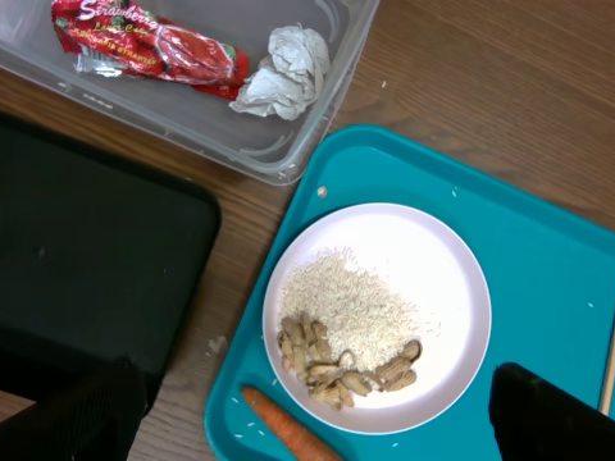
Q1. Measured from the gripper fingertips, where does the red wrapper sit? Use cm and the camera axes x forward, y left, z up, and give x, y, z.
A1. [20.8, 14.3, 17.5]

